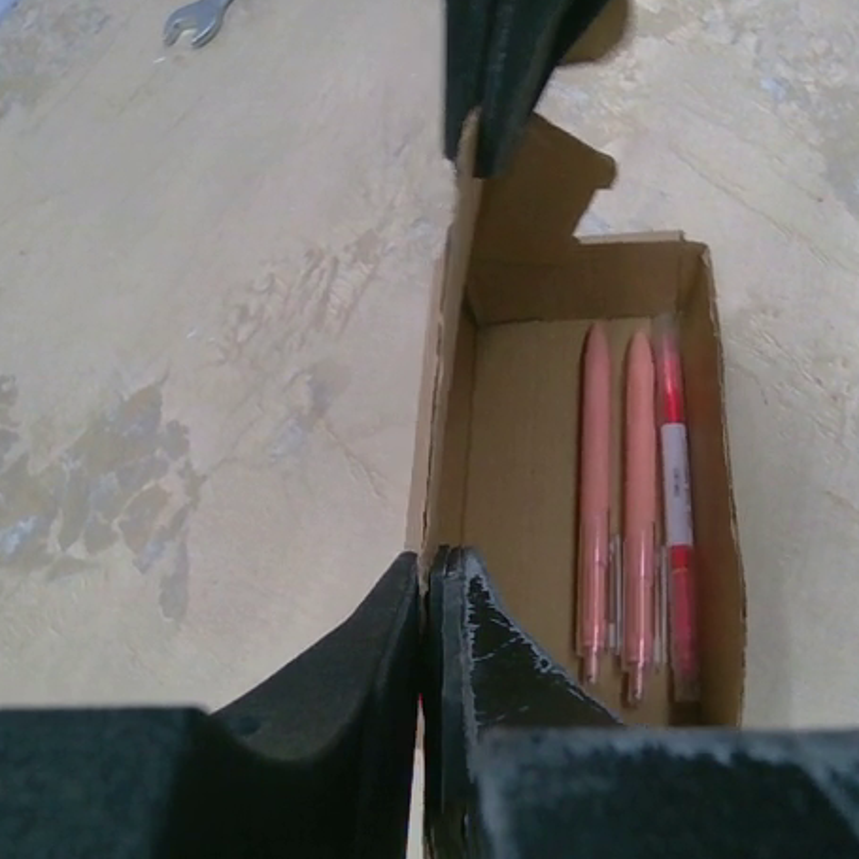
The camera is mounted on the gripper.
How much further along its pointing direction must the tool tip go to reach the level of the box located at (529, 280)?
a. 18.1 cm
b. 5.8 cm
c. 32.0 cm
d. 10.3 cm
a.

Operator check: the box located at (529, 280) left or right of TCP?
a. right
b. left
a.

